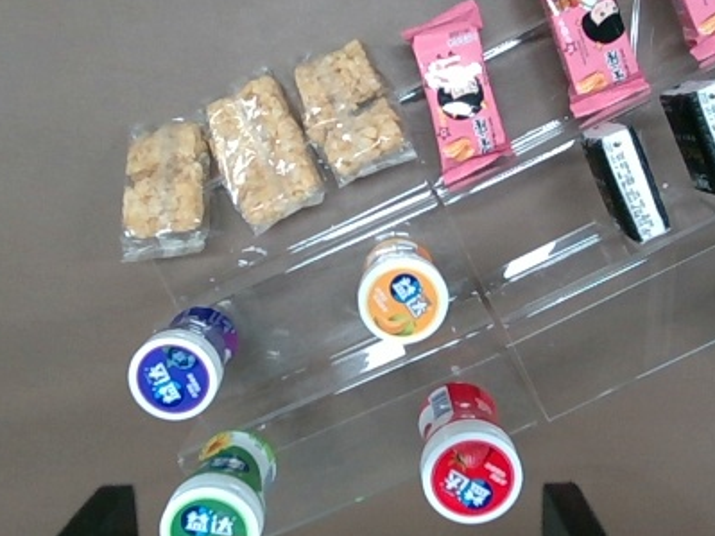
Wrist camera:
How far do you reckon the surface at column 325, row 183 is from the surface at column 624, row 81? Roughly 246 millimeters.
What's the length of the vector from the surface at column 237, row 380 to the surface at column 396, row 165? It comes to 234 millimeters.
Report the depth value at the surface at column 146, row 235. About 538 millimeters from the camera.
does the camera sit more than 1000 millimeters from the surface at column 325, row 183 No
Could you tell me how far apart the surface at column 536, row 307 and the surface at column 146, row 235 really are? Roughly 324 millimeters.
What distance is the surface at column 604, row 334 from the camera at? Estimated at 588 millimeters.
Camera-wise, the surface at column 536, row 307 or the surface at column 624, row 81, which is closer? The surface at column 624, row 81 is nearer.
What's the range from the camera to the surface at column 396, row 165? It's 569 millimeters away.
